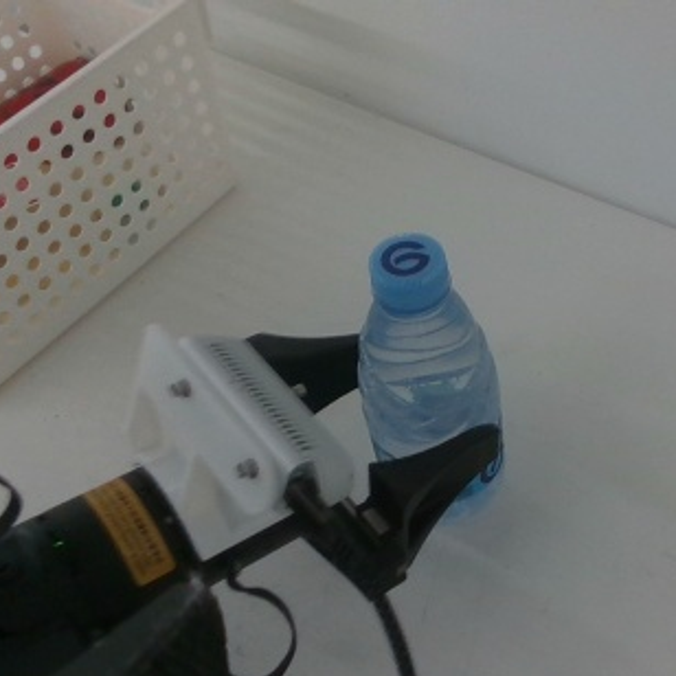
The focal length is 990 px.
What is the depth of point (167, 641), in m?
0.099
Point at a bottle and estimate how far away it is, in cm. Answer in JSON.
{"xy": [426, 374], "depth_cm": 41.7}
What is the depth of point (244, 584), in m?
0.493
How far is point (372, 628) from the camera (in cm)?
47.6
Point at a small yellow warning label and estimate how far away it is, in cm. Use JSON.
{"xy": [115, 503], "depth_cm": 35.8}
